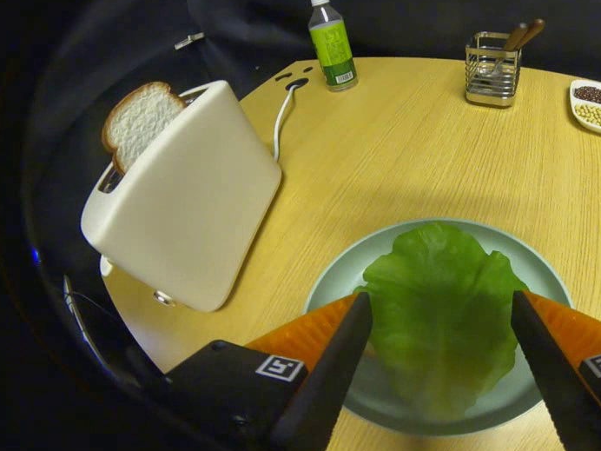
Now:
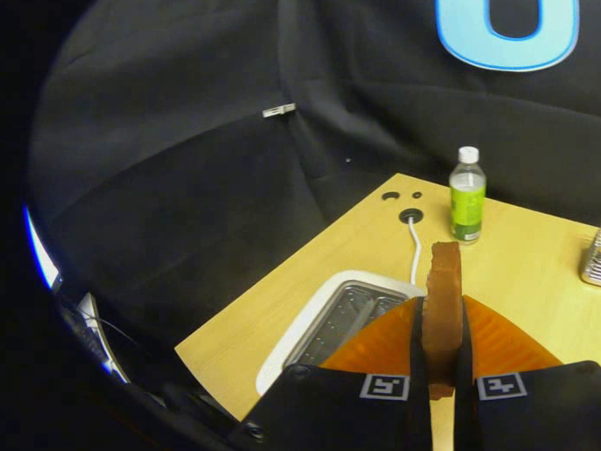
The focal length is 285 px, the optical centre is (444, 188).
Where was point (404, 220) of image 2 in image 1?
[289, 88]
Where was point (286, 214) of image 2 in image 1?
hidden
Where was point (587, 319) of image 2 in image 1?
[471, 137]
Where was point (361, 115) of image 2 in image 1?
[259, 23]
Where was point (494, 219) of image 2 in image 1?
[375, 70]
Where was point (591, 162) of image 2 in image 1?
[470, 2]
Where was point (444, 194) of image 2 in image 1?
hidden
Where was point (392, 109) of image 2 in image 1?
[282, 8]
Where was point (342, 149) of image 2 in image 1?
[250, 60]
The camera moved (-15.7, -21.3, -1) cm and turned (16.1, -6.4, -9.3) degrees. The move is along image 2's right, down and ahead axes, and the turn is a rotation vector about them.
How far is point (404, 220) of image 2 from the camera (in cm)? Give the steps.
Same point in image 1: (289, 88)
Lens distortion: too large to triangulate
Depth by eye ~ 64.1 cm
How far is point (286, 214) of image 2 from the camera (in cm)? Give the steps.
Same point in image 1: hidden, so can't triangulate
Depth by eye ~ 81.4 cm
